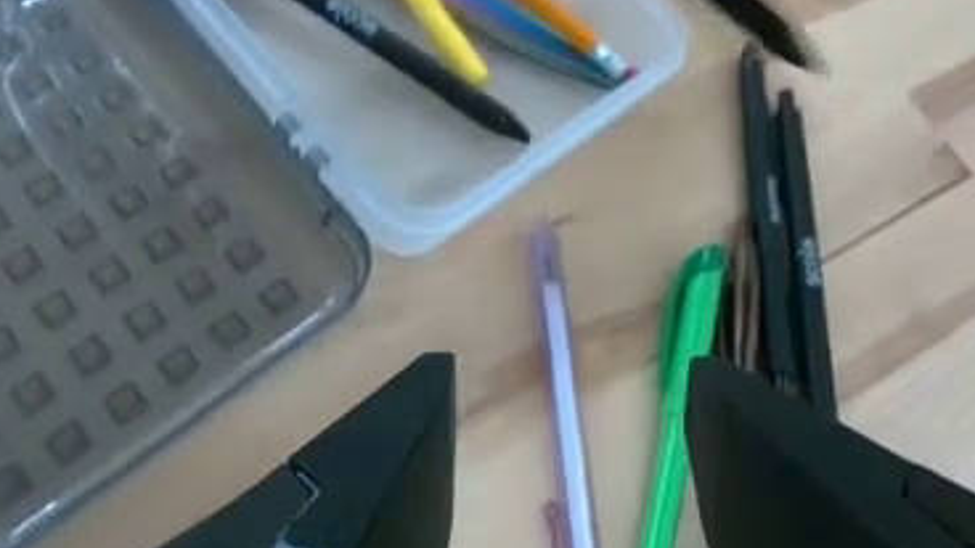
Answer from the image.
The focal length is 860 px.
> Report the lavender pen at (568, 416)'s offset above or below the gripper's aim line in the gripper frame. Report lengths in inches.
3 inches down
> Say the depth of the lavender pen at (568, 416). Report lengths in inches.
Roughly 10 inches
